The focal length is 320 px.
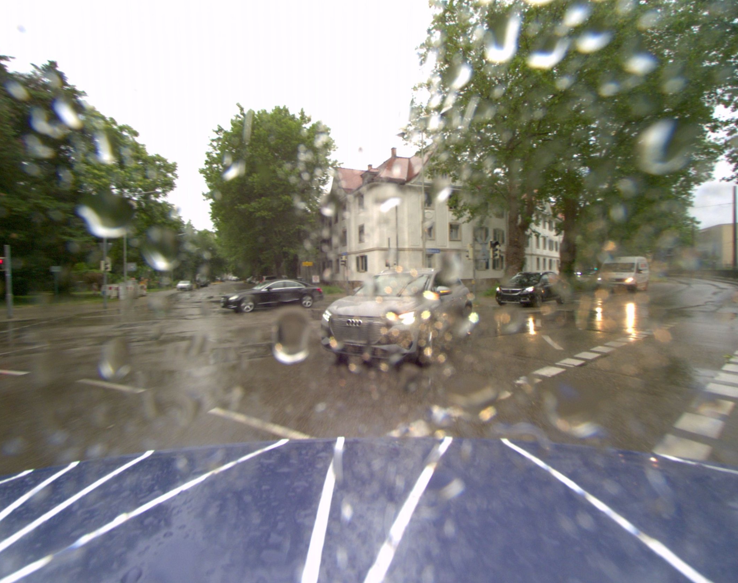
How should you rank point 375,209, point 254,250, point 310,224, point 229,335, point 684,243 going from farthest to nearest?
point 684,243 > point 254,250 > point 310,224 > point 375,209 > point 229,335

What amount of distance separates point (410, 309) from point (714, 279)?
186 feet

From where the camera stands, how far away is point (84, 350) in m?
7.32

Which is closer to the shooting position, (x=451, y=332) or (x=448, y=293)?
(x=451, y=332)

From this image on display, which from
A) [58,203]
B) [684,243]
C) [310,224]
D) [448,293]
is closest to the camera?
[448,293]

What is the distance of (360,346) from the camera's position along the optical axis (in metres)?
5.03

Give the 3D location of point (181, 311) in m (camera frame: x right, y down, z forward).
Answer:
(-9.94, 1.06, 16.00)

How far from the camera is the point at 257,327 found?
32.9 feet

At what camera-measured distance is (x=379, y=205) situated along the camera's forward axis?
29.0 meters

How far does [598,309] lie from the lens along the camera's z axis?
14.0 m

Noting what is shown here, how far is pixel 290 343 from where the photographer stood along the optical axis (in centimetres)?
772

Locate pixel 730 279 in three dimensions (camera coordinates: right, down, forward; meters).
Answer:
(38.67, -1.45, 38.04)

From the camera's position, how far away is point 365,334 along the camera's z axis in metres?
4.61

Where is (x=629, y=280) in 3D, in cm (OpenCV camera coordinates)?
(1728, -79, 2297)

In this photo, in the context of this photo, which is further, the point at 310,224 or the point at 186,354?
the point at 310,224

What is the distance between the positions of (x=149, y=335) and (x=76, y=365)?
10.4 feet

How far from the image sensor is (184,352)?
23.0ft

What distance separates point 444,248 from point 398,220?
5486 millimetres

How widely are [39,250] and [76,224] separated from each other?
315 cm

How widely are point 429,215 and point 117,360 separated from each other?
28139 mm

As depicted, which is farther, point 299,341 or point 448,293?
point 299,341

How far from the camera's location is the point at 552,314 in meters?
12.8

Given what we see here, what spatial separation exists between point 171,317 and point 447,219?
25.9 meters
